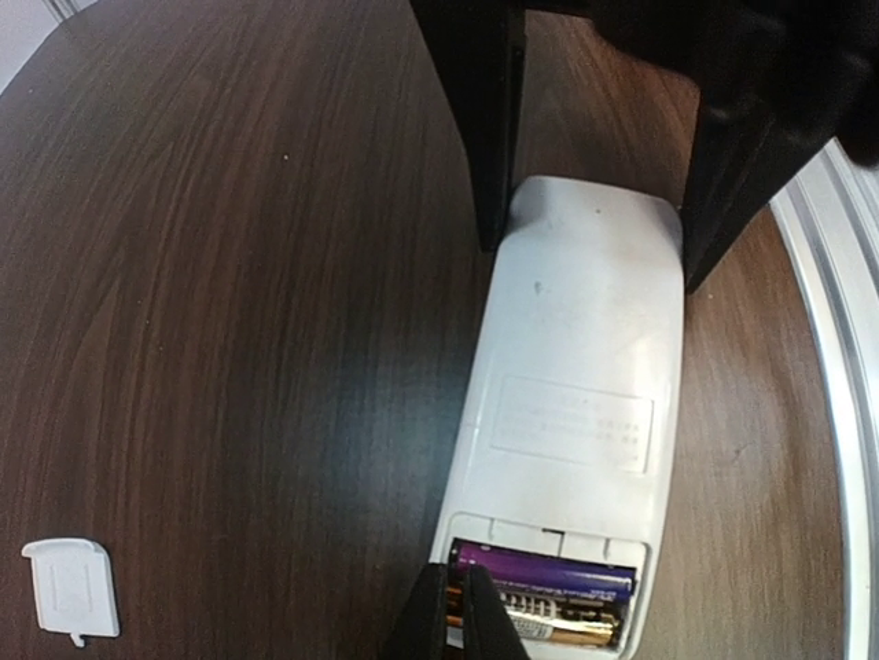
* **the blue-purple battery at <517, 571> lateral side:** right
